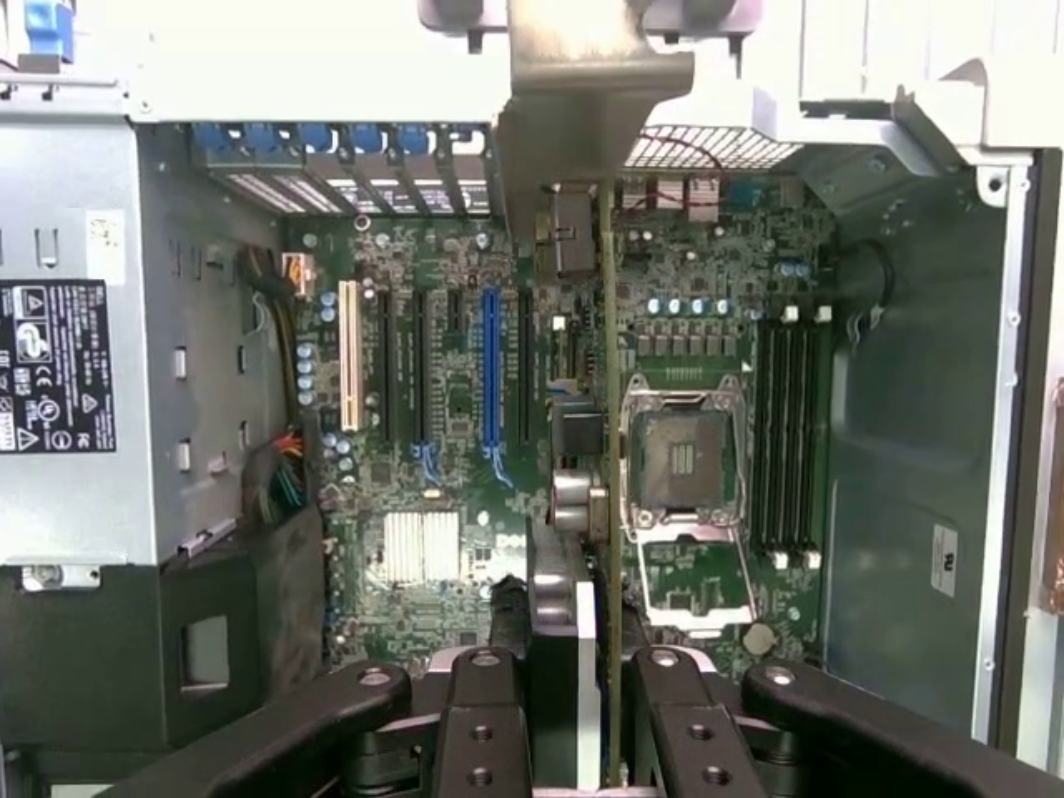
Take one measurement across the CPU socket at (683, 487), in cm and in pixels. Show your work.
Physical span ≈ 13.8 cm
Endpoints: (679, 391), (690, 633)
Span in pixels = √((690 - 679)² + (633 - 391)²) = 242 px
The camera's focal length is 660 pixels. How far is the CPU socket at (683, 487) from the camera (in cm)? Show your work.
Depth = focal length × physical span / span in pixels = 660 × 13.8 / 242 = 37.6 cm
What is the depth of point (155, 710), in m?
0.249
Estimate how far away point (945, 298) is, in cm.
28.6
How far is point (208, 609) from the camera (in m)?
0.264
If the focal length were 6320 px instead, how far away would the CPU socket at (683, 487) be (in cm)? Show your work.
Depth = focal length × physical span / span in pixels = 6320 × 13.8 / 242 = 360.4 cm
